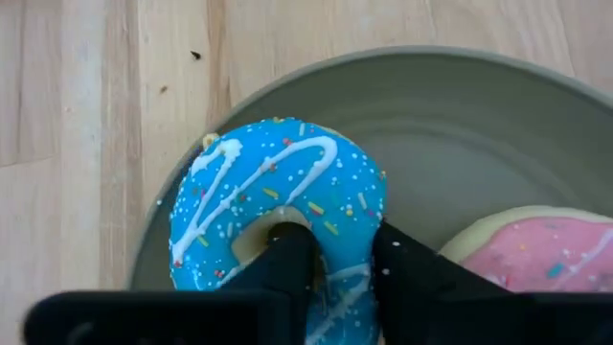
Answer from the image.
Question: 0.07 m: is the pink donut farther than that from the camera? Write 1 for yes and 0 for no.
Answer: 1

Question: Determine whether the surface at x=42, y=252 is positioned at a distance of less than 0.08 m from the camera. Write 1 for yes and 0 for no.
Answer: 0

Question: Need depth of the grey plate at x=460, y=125 from the camera. I need it in metres.
Answer: 0.114 m

Question: Let me check the distance from the surface at x=358, y=270 to the blue donut at x=275, y=202. I need it in metres.
Answer: 0.030 m

Question: quick check: the surface at x=386, y=14 or the surface at x=83, y=134 closer to cam?
Answer: the surface at x=386, y=14

